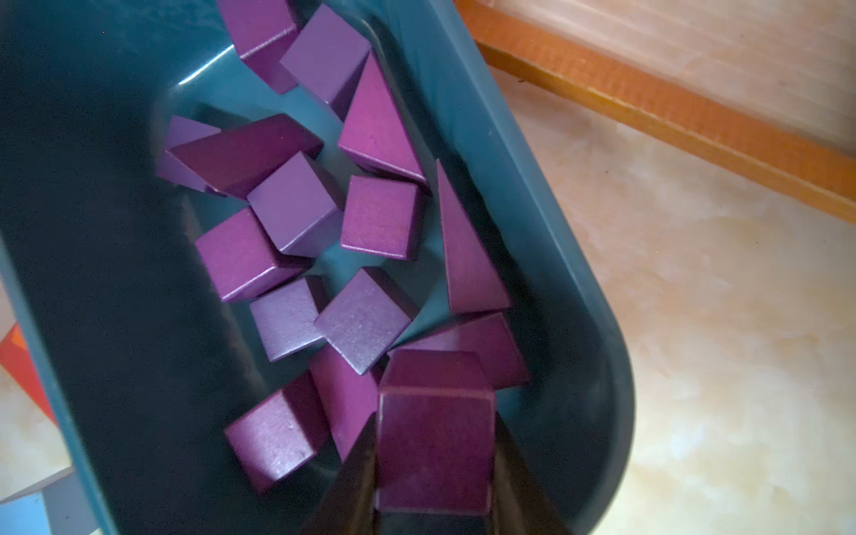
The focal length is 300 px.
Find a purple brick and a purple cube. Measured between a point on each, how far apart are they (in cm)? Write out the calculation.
Purple brick: at (281, 433), depth ≈ 12.6 cm
Purple cube: at (438, 398), depth ≈ 7.4 cm
Gap in the image plane ≈ 7.4 cm
Depth gap = 12.6 - 7.4 = 5.2 cm
Total distance = sqrt(gap in the image plane^2 + depth gap^2) = sqrt(7.4^2 + 5.2^2) = 9.0 cm
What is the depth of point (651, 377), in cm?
14.2
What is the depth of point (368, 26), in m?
0.157
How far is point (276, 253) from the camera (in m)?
0.132
